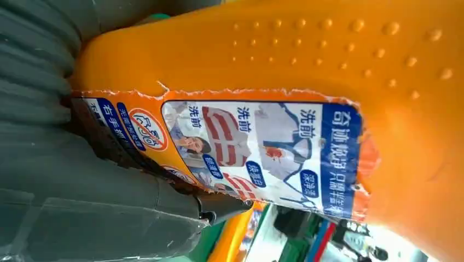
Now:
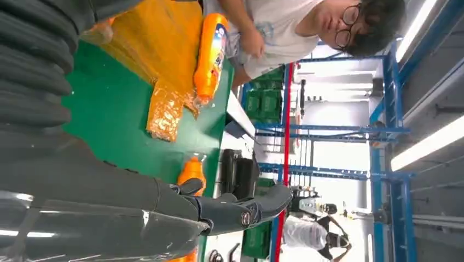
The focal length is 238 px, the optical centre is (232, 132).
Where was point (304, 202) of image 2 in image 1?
[350, 236]
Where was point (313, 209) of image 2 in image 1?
[359, 247]
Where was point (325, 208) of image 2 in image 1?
[374, 251]
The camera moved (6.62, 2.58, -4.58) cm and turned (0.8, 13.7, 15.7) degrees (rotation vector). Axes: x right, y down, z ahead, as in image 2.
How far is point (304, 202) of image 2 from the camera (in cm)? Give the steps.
Same point in image 1: (350, 236)
Lens distortion: small
Without the rotation = (350, 236) rotated by (-0.8, -13.7, -15.7) degrees = (308, 205)
Disparity in x = 308 - 304 = 4 px, too small to triangulate
Estimated depth ≈ 380.2 cm
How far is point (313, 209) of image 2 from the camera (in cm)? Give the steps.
Same point in image 1: (359, 247)
Lens distortion: small
Without the rotation = (359, 247) rotated by (-0.8, -13.7, -15.7) degrees = (317, 211)
Disparity in x = 317 - 313 = 4 px, too small to triangulate
Estimated depth ≈ 376.4 cm
